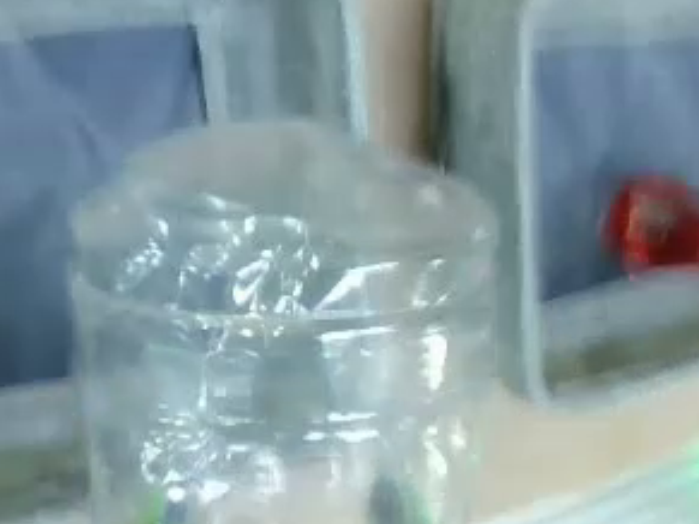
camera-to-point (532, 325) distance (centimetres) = 39.9
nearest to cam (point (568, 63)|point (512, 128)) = point (512, 128)
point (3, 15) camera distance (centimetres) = 33.9
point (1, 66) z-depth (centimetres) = 34.6
